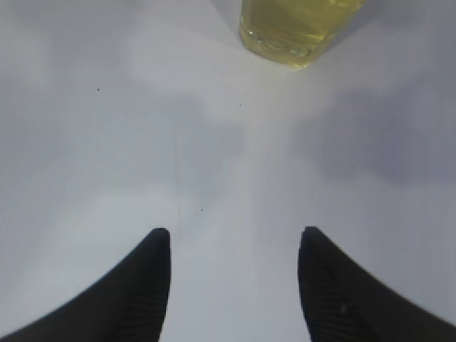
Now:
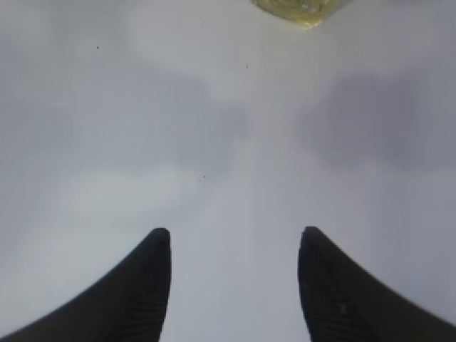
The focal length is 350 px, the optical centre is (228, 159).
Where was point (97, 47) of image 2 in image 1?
[99, 90]
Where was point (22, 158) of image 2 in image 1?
[24, 198]
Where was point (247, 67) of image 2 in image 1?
[241, 106]
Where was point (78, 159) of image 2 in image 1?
[79, 197]
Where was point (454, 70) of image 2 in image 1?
[437, 105]
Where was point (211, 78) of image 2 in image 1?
[208, 117]
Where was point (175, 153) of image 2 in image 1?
[174, 189]
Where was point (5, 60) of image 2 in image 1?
[10, 104]
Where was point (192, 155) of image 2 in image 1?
[190, 191]
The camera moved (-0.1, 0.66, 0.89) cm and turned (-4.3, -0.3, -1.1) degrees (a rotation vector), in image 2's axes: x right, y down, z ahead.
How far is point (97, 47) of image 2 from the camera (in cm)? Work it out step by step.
Match in image 1: (99, 90)
Lens distortion: small
With the camera's turn undone = (99, 90) rotated by (4.3, 0.3, 1.1) degrees = (100, 60)
Shift in y = 60 - 47 = 13 px
Pixels from centre = 60 - 159 = -99 px
Depth = (focal length * move down - pixels from centre * move ahead) / shift = (350 * 0.66 - (-99) * 0.89) / 13 = (231 - (-88.11)) / 13 = 319.11 / 13 = 24.5 cm
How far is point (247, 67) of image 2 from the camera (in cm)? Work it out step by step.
Match in image 1: (241, 106)
Lens distortion: small
With the camera's turn undone = (241, 106) rotated by (4.3, 0.3, 1.1) degrees = (244, 79)
Shift in y = 79 - 67 = 12 px
Pixels from centre = 79 - 159 = -80 px
Depth = (focal length * move down - pixels from centre * move ahead) / shift = (350 * 0.66 - (-80) * 0.89) / 12 = (231 - (-71.2)) / 12 = 302.2 / 12 = 25.2 cm
